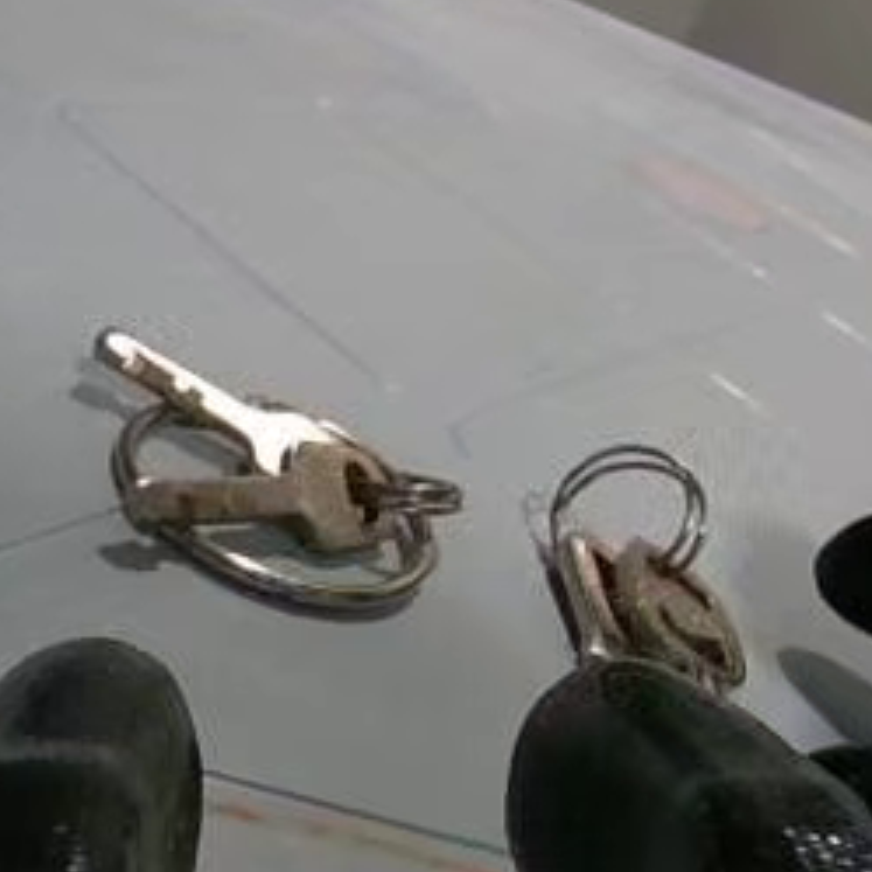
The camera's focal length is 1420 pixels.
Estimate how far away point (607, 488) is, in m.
0.232
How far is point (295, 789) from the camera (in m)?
0.143
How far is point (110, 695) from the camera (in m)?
0.095
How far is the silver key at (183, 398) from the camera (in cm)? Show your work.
True size: about 3.1 cm
Edges: (94, 358), (296, 448)
Size in pixels = sqrt((296 - 94)^2 + (448 - 358)^2) = 221 px
Distance = focal length * true size / size in pixels = 1420 * 3.1 / 221 = 19.9 cm
